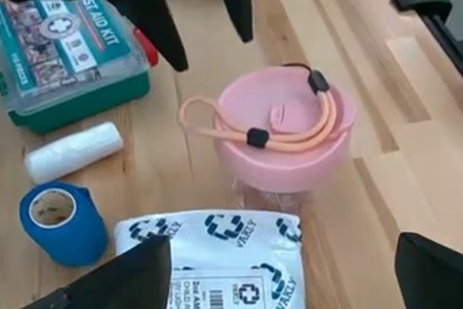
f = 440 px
Prompt: If this image were projected onto a thin screen and watched from behind the screen, would the cup appear to the left or right of the white tube?
Response: left

Prompt: Which side of the photo is the teal box @ (65, 48) not on, left or right?
Response: right

Prompt: If this photo were mirrored left to right, would the white tube end up on the right half?
Response: yes

